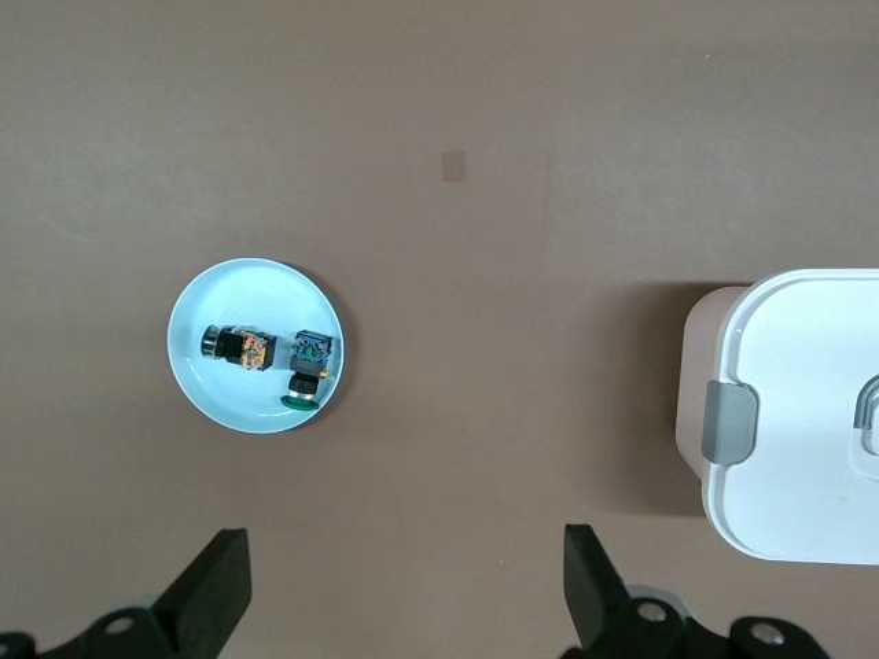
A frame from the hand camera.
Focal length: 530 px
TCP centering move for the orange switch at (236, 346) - 7.8 inches left; 0.7 inches up
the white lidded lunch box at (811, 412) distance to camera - 16.0 inches
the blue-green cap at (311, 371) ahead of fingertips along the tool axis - 14.7 inches
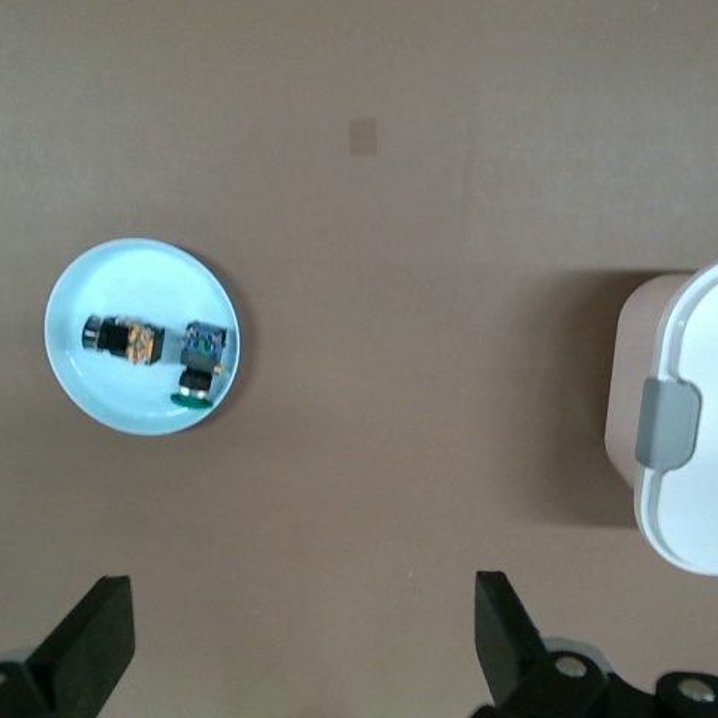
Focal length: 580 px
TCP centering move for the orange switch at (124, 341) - 7.5 inches left; 2.0 inches up
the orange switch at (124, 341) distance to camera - 20.8 inches
